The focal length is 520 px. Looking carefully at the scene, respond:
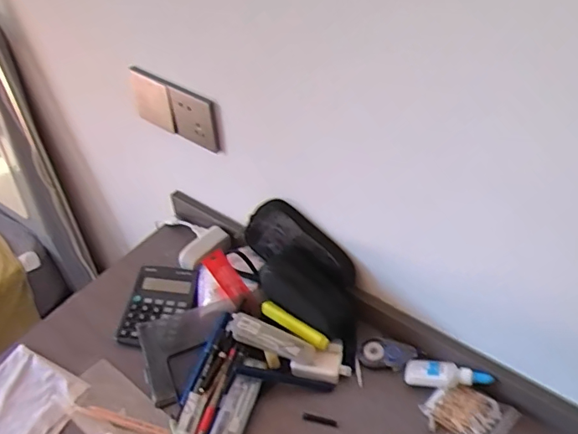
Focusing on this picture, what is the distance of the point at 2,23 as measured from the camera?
40.78 inches

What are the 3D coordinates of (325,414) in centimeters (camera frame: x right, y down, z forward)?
(4.9, 26.4, 69.1)

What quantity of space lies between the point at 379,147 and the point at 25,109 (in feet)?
2.931

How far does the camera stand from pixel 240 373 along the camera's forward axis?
70.3cm

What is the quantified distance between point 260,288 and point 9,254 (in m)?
0.915

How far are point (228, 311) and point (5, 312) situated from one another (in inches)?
29.73

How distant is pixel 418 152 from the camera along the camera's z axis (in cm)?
65.7

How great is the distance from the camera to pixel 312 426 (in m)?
0.676

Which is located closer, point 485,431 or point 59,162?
point 485,431

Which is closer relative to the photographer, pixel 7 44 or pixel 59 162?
pixel 7 44

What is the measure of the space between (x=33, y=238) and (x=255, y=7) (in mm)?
1007

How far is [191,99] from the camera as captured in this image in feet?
2.423

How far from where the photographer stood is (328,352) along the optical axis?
0.712 metres

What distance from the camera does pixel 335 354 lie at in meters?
0.713

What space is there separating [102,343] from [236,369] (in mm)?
220

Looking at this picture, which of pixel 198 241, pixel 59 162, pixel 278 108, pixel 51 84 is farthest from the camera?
pixel 59 162

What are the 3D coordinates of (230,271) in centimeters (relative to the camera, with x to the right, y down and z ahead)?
(-8.8, 8.2, 77.9)

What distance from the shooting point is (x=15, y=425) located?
2.293 ft

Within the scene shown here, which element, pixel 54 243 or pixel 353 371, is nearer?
pixel 353 371

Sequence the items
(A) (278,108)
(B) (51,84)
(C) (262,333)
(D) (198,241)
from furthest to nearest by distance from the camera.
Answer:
(B) (51,84)
(D) (198,241)
(C) (262,333)
(A) (278,108)

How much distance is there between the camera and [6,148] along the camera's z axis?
1.287 m

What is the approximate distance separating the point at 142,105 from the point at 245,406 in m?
0.499

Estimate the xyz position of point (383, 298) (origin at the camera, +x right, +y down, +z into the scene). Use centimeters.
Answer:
(13.5, 11.7, 74.0)
